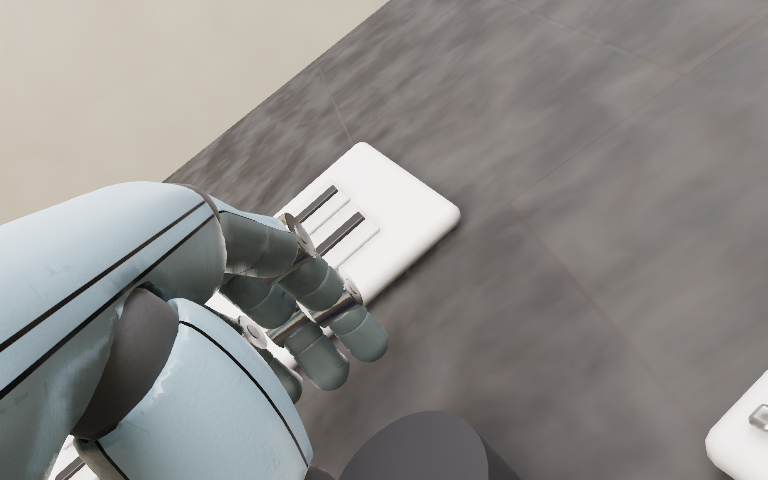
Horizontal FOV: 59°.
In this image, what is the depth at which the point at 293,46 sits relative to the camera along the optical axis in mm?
2125

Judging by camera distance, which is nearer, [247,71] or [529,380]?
[529,380]

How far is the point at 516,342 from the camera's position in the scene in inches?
10.19

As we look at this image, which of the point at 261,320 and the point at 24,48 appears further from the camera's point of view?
the point at 24,48

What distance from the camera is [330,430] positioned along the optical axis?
0.289 metres

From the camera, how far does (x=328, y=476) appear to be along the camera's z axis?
0.414 ft

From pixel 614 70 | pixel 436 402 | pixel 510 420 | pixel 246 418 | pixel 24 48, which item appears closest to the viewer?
pixel 246 418

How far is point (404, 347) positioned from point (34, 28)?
207.1 centimetres

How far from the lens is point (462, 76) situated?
1.560 feet

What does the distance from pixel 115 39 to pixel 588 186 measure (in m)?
2.025

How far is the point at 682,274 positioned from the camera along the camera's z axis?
0.766 ft

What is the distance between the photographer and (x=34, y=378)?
75mm

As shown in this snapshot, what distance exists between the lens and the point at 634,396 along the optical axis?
0.211m

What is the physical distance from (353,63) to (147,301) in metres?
0.590

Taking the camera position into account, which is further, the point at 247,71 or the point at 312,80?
the point at 247,71

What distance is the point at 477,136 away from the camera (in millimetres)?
398

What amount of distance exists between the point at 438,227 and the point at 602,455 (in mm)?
154

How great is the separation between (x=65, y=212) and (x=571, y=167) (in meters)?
0.253

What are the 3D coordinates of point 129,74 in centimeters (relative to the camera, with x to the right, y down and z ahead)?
(-78.4, -51.0, 207.3)

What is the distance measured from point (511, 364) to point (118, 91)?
209.6 cm

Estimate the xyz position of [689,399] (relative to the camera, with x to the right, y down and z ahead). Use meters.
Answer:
(0.090, 0.047, 0.199)

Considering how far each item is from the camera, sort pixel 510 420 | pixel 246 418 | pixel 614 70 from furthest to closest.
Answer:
pixel 614 70
pixel 510 420
pixel 246 418

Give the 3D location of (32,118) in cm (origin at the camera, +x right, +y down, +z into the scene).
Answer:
(-108.6, -37.5, 207.9)
